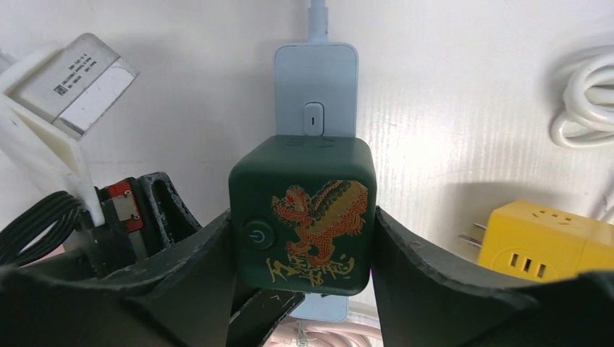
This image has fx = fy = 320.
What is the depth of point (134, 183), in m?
0.121
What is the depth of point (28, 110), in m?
0.103
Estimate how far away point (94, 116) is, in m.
0.111
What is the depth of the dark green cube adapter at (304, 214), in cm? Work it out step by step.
True size: about 5.2 cm
Endpoints: (231, 212), (374, 217)
Size in pixels = sqrt((374 - 231)^2 + (217 - 212)^2) = 143 px
Depth = focal length * true size / size in pixels = 320 * 5.2 / 143 = 11.6 cm
